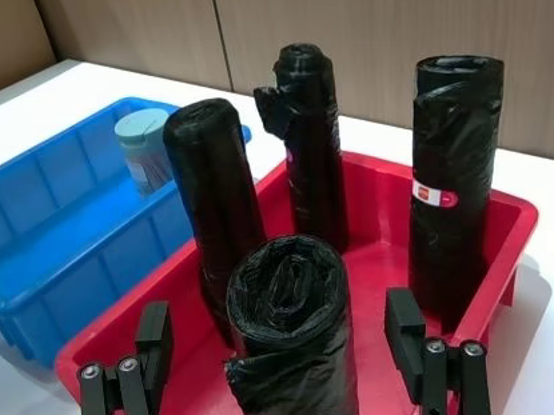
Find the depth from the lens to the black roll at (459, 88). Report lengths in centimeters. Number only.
27.0
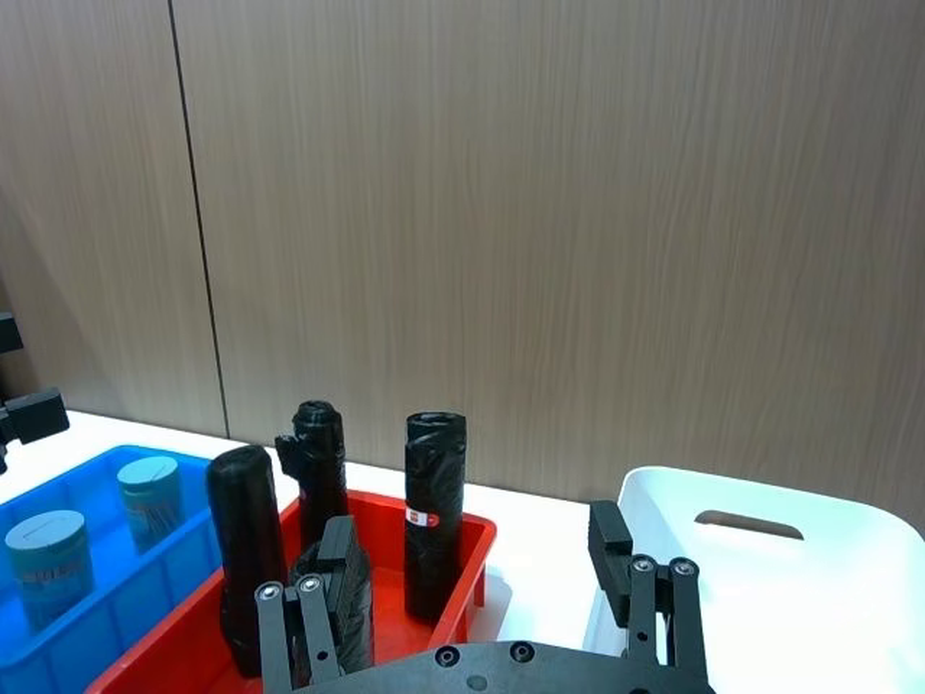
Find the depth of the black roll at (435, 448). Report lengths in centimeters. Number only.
41.6
